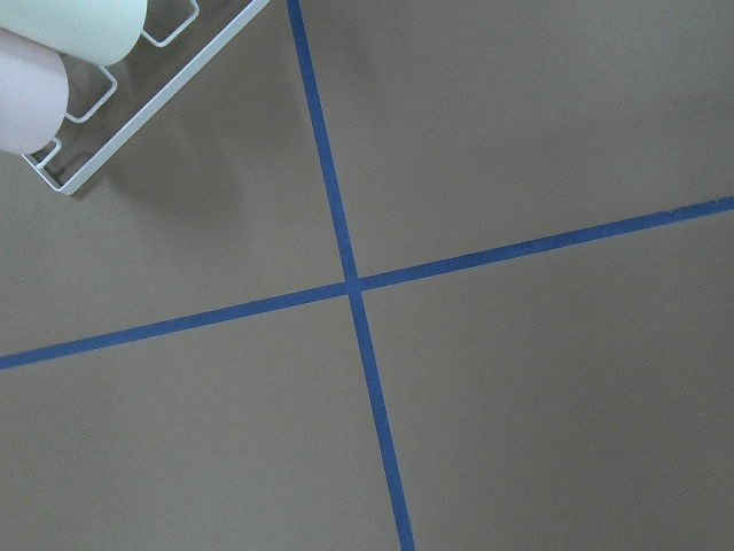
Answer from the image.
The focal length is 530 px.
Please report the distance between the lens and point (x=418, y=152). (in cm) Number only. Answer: 39.8
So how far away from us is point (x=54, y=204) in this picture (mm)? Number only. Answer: 421
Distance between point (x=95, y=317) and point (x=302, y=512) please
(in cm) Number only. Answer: 21.6
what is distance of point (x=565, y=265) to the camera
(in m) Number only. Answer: 0.383
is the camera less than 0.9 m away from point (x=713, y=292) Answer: Yes.
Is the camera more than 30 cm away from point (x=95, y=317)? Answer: Yes.
